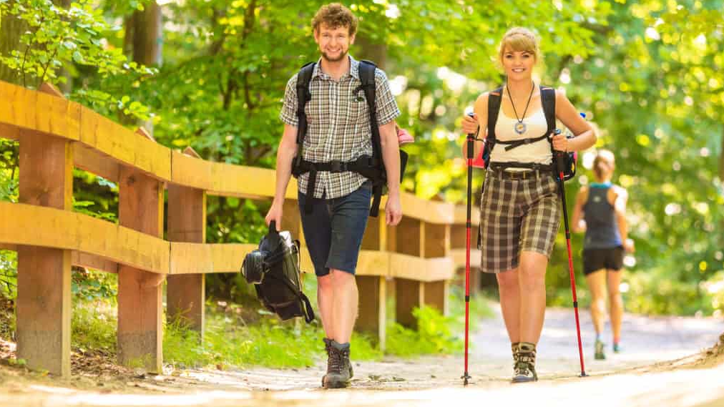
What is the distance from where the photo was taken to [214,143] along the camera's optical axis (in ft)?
64.0

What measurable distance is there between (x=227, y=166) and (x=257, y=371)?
1.53 m

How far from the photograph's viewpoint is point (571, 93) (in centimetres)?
3812

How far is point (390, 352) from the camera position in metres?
20.3

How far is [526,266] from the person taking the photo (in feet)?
41.4

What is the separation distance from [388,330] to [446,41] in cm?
309

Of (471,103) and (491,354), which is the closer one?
(491,354)

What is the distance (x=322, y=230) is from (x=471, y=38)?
10660 mm

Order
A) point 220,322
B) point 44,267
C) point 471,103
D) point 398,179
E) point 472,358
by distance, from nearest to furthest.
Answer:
point 44,267 → point 398,179 → point 220,322 → point 472,358 → point 471,103

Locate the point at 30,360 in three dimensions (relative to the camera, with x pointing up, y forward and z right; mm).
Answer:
(-747, 10485, -1574)

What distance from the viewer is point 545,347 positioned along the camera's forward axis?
2528 cm

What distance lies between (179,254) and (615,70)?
84.4ft

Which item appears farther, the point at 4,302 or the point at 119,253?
the point at 4,302

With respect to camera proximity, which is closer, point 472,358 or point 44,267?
point 44,267

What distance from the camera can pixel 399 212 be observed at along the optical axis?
41.1 feet

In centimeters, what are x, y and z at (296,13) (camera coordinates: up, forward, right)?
(176, 2037, -61)

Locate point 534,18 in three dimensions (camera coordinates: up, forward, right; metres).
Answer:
(1.91, 22.77, 1.78)

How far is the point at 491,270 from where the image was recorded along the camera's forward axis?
43.2 feet

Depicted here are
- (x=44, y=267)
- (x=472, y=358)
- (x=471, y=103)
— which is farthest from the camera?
(x=471, y=103)

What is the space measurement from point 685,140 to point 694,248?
2259 millimetres

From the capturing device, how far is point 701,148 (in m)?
44.5

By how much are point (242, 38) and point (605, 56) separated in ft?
57.5

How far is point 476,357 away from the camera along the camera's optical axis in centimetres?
2165
